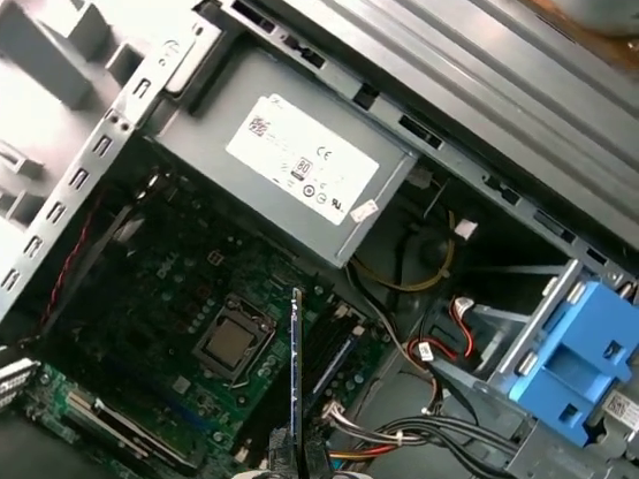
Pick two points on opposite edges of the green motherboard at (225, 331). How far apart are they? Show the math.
Real size: about 24.5 cm
Opposite edges: (124, 477), (282, 250)
Size in the image = sqrt((282 - 124)^2 + (477 - 250)^2) = 277 px
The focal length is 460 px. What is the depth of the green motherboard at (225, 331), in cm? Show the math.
Distance = focal length * real size / size in the image = 460 * 24.5 / 277 = 40.7 cm
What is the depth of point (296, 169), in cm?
26.0
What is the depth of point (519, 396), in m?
0.249
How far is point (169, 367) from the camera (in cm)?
40.3
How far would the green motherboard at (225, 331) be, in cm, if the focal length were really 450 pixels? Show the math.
Distance = focal length * real size / size in the image = 450 * 24.5 / 277 = 39.8 cm
